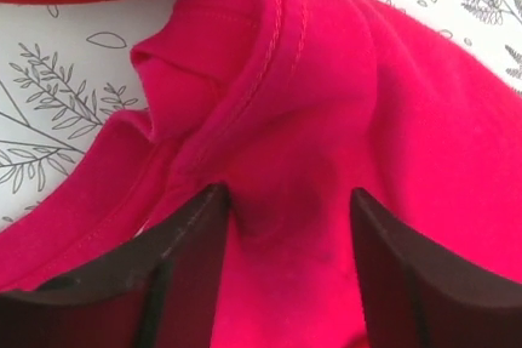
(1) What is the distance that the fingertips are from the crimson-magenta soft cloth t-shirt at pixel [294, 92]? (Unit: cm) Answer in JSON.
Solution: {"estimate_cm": 4.0}
